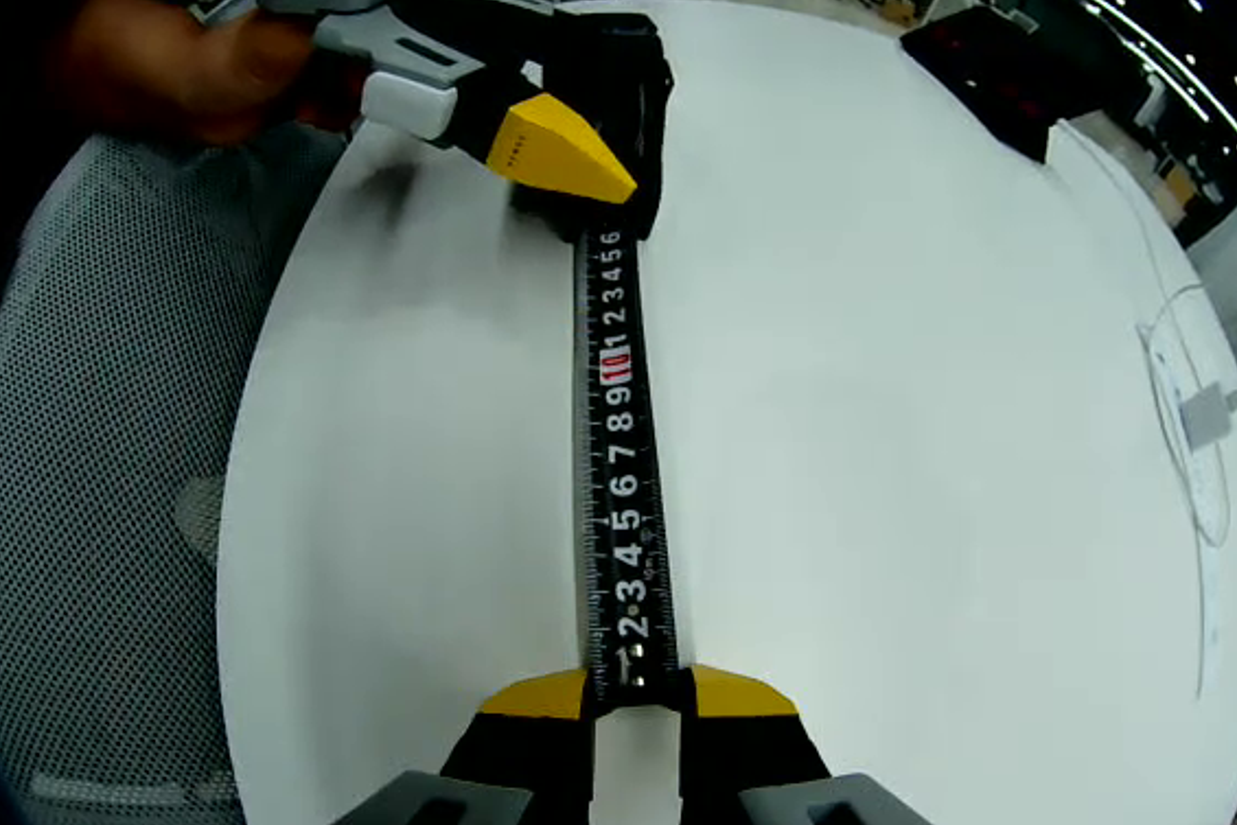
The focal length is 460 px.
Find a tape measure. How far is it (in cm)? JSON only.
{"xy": [629, 635], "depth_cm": 10.8}
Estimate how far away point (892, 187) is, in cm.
20.0
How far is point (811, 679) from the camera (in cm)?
12.3
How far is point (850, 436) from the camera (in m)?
0.151
